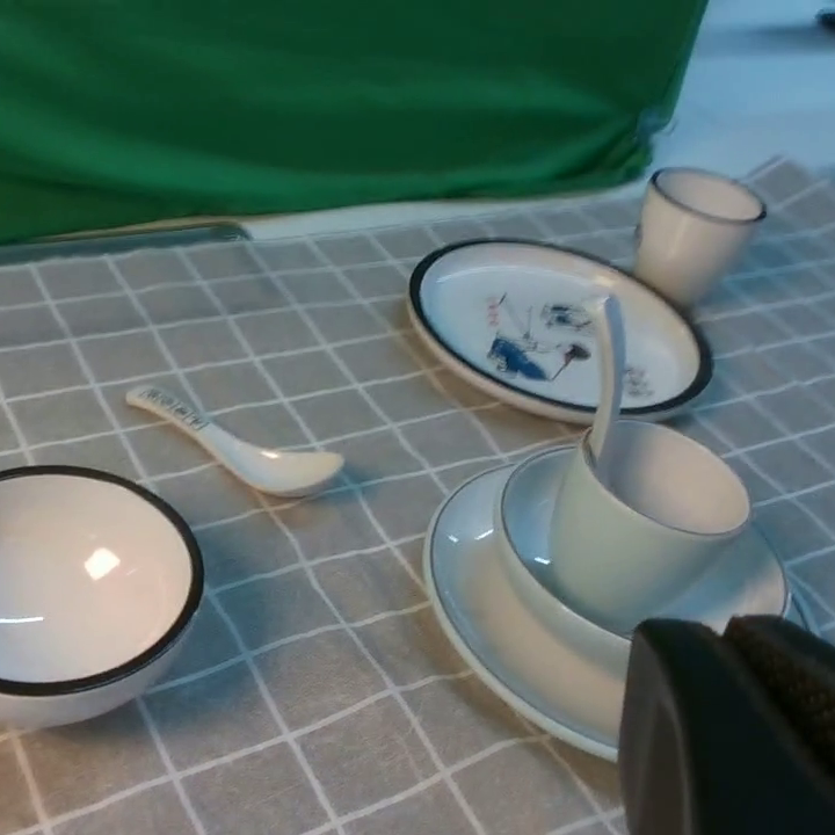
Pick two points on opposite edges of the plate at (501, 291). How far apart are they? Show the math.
True size ≈ 18.8 cm
Opposite edges: (409, 284), (707, 383)
Apparent size = √((707 − 409)² + (383 − 284)²) = 314 px
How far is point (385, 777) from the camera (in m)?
0.403
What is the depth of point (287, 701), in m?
0.422
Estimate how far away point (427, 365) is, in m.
0.626
